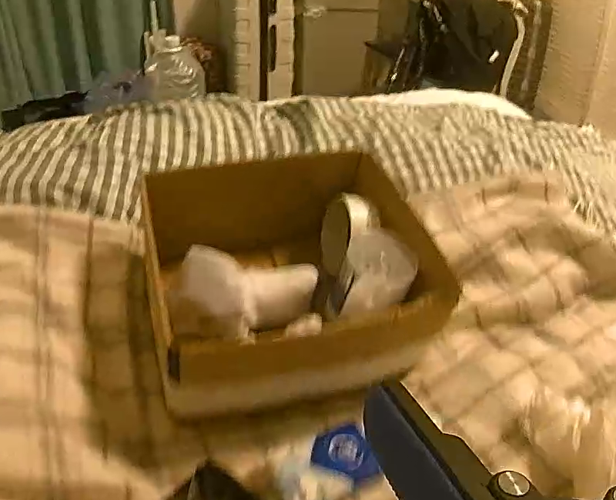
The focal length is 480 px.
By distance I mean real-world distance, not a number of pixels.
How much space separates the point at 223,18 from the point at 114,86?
0.622 m

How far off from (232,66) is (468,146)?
5.600ft

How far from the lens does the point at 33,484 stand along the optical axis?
23.3 cm

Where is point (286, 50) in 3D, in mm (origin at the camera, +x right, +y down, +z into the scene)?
(-60, -894, 2017)

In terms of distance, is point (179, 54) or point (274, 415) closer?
point (274, 415)

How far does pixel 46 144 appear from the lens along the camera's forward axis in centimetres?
50.6

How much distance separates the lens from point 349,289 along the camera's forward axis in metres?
0.378

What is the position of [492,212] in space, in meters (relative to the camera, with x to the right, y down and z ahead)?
(0.212, -0.040, 0.510)

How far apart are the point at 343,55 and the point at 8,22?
1.649 metres

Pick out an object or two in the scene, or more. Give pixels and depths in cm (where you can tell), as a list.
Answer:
- white glove (249,295): 38.0 cm
- blue-labelled packet (329,461): 30.4 cm
- open cardboard box (310,349): 30.4 cm
- clear lidded tub (379,272)

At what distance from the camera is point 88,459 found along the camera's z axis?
258 mm

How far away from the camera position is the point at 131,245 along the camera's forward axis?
1.400ft

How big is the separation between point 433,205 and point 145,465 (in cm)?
38.9

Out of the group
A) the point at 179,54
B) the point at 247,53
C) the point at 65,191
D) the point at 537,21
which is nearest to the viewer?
the point at 65,191

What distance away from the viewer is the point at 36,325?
0.317 m

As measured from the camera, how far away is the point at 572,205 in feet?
1.811

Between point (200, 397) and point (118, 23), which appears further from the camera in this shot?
point (118, 23)

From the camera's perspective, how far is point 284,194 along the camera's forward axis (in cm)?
45.2
